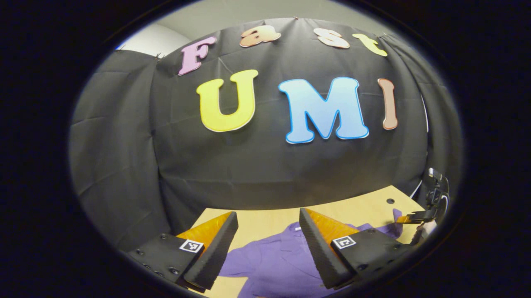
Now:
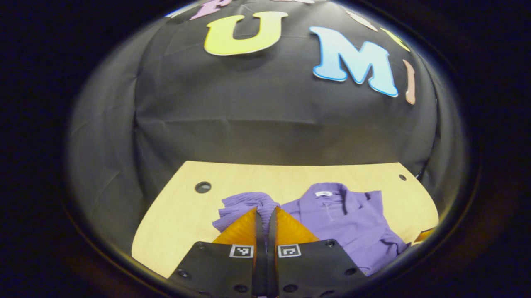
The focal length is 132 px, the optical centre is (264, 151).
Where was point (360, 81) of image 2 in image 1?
[327, 136]
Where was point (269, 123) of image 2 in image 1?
[260, 183]
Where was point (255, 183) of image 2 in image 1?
[255, 224]
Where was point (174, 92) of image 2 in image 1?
[189, 159]
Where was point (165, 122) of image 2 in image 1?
[187, 180]
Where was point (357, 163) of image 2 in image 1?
[341, 199]
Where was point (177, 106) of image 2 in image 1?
[194, 170]
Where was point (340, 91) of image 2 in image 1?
[310, 150]
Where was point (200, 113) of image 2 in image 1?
[212, 177]
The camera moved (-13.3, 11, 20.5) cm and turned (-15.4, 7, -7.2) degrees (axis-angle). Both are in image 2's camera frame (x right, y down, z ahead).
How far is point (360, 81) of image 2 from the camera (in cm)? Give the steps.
In image 1: (327, 136)
Lens distortion: too large to triangulate
Estimated depth ≈ 34.7 cm
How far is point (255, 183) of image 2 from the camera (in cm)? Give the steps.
In image 1: (255, 224)
Lens distortion: too large to triangulate
Estimated depth ≈ 43.3 cm
